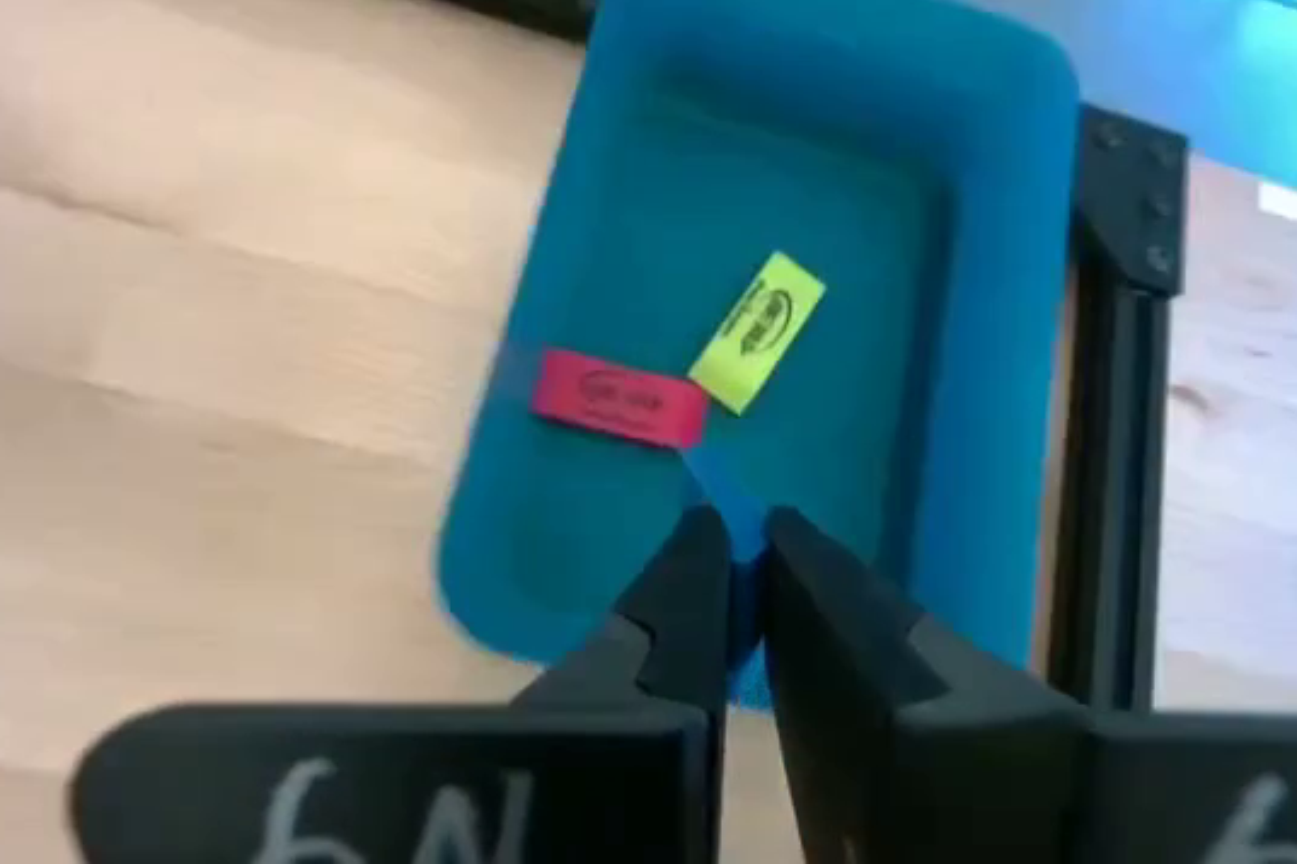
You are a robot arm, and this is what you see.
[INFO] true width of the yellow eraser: 2.1cm
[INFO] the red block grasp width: 2.0cm
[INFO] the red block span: 4.9cm
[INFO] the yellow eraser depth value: 24.8cm
